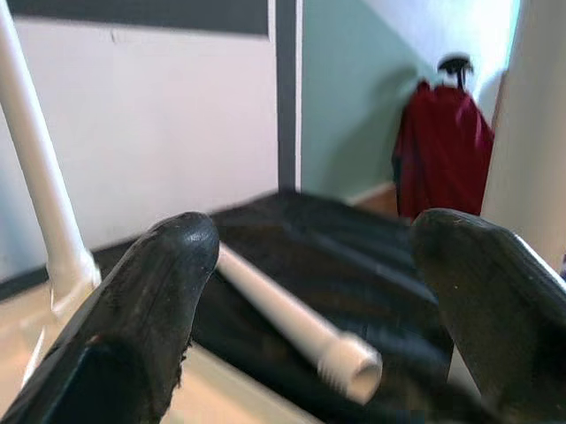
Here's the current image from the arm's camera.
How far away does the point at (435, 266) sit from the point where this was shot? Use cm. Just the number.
8.8
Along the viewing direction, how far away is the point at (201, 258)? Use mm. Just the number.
85
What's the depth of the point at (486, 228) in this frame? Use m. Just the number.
0.076
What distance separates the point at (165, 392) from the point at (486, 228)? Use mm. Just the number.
74
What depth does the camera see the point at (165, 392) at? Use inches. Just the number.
2.7
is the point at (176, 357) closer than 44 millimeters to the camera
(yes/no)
no
